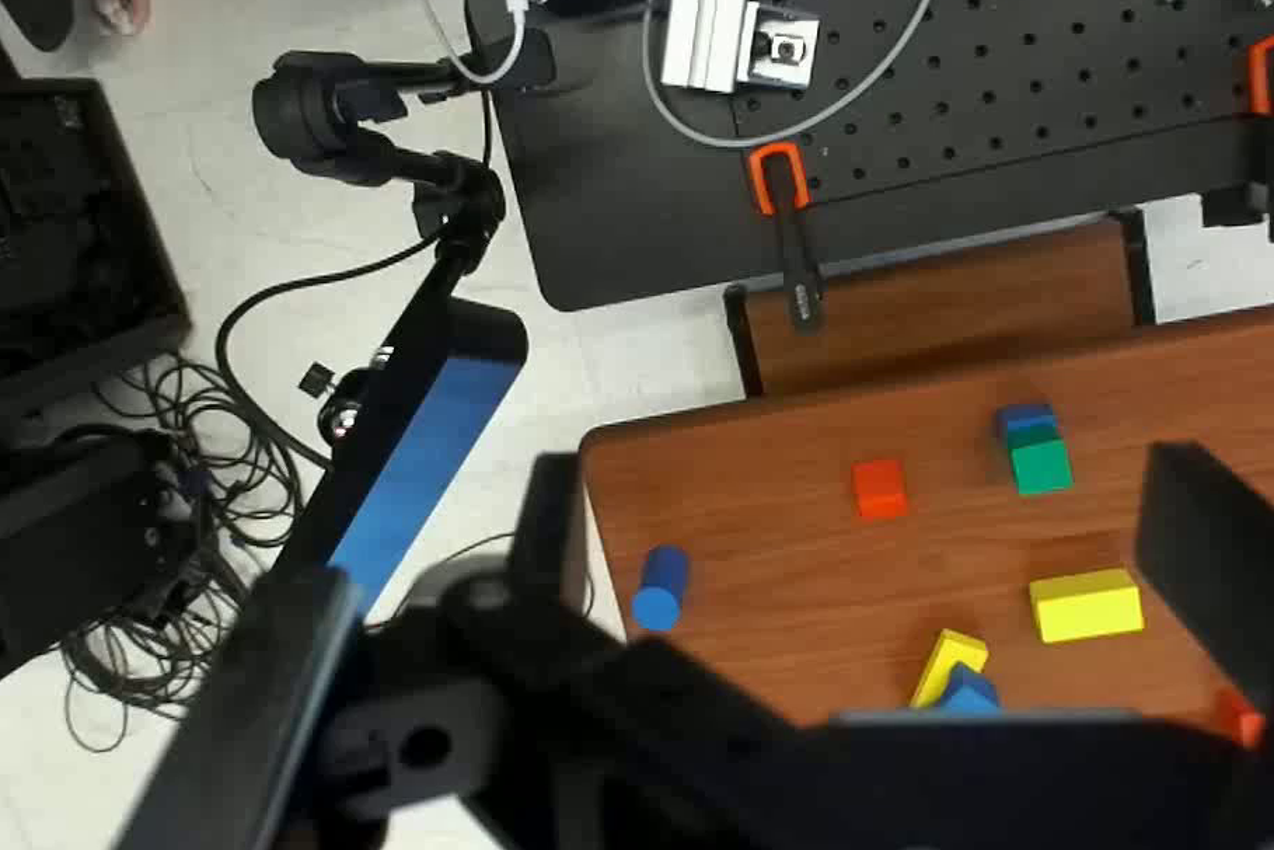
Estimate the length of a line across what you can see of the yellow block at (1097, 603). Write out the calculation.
Real span: about 6.5 cm
Endpoints: (1034, 613), (1138, 597)
Apparent span = sqrt((1138 - 1034)^2 + (613 - 597)^2) = 105 px
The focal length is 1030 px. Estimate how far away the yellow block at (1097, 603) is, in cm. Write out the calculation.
Depth = focal length * real span / apparent span = 1030 * 6.5 / 105 = 63.8 cm
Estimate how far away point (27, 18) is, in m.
1.37
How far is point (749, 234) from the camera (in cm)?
62.0
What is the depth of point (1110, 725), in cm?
9.6
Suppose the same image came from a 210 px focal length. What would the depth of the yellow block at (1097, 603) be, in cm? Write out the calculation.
Depth = focal length * real span / apparent span = 210 * 6.5 / 105 = 13.0 cm
